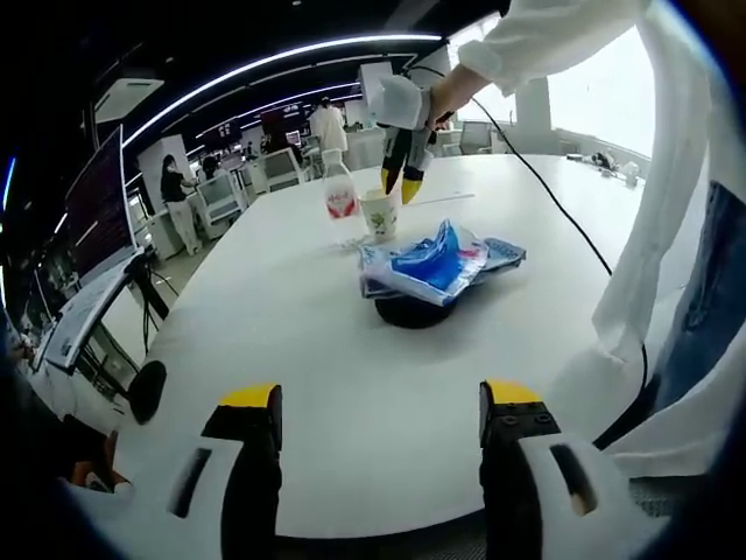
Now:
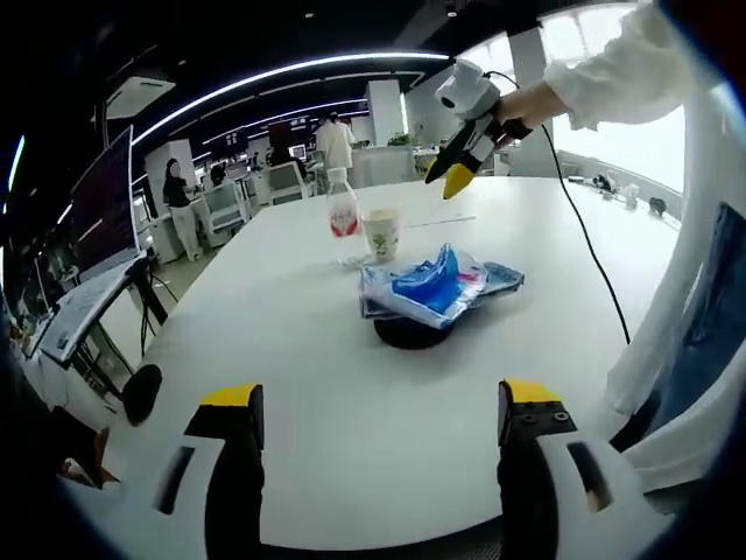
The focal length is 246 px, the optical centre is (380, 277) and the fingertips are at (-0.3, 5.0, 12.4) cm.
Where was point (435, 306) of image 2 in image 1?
[437, 283]
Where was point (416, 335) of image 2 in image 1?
[418, 313]
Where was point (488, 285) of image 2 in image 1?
[490, 260]
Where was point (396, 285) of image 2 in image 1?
[396, 263]
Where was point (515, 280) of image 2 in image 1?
[517, 255]
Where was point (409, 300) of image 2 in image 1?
[410, 278]
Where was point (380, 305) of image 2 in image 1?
[381, 284]
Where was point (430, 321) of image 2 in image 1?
[432, 298]
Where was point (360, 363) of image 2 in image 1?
[363, 345]
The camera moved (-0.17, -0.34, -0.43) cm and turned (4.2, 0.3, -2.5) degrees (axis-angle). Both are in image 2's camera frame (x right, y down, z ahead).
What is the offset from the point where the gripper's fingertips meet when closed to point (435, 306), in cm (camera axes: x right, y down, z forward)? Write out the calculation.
In image 1: (437, 283)
Lens distortion: small
Corrected for the turn = (437, 283) rotated by (-4.2, -0.3, 2.5) degrees = (435, 304)
Shift in y = 304 - 306 = -2 px, too small to triangulate
Estimated depth ≈ 24.2 cm
Right of the camera = (x - centre x) × depth / focal length = (435 - 380) × 24.2 / 246 = 5.4 cm
Down from the camera = (y - centre y) × depth / focal length = (306 - 277) × 24.2 / 246 = 2.9 cm
From the fingertips = (right, down, depth) - fingertips = (5.4, 2.9, 24.2) - (-0.3, 5.0, 12.4) = (5.7, -2.1, 11.8) cm
Between the fingers? no
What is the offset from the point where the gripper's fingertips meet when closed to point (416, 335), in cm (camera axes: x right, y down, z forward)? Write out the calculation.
In image 1: (418, 313)
Lens distortion: small
Corrected for the turn = (418, 313) rotated by (-4.2, -0.3, 2.5) degrees = (415, 333)
Shift in y = 333 - 335 = -2 px, too small to triangulate
Estimated depth ≈ 27.6 cm
Right of the camera = (x - centre x) × depth / focal length = (416 - 380) × 27.6 / 246 = 4.0 cm
Down from the camera = (y - centre y) × depth / focal length = (335 - 277) × 27.6 / 246 = 6.5 cm
From the fingertips = (right, down, depth) - fingertips = (4.0, 6.5, 27.6) - (-0.3, 5.0, 12.4) = (4.3, 1.5, 15.2) cm
Between the fingers? no
